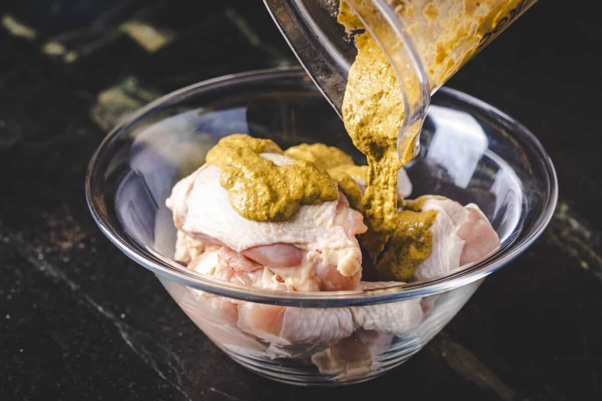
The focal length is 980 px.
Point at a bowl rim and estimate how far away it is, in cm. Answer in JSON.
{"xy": [316, 297], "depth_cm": 46.4}
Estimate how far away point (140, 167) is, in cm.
60.3
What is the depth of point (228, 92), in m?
0.656
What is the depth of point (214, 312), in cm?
52.4
